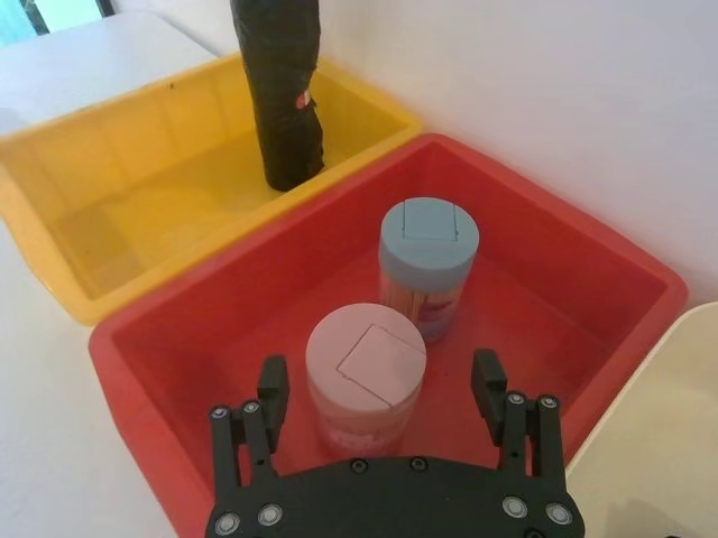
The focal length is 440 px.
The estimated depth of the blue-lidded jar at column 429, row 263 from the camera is 21.0 cm.
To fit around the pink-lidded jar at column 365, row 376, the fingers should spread 4.6 cm.
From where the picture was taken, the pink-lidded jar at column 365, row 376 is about 17.3 cm away.
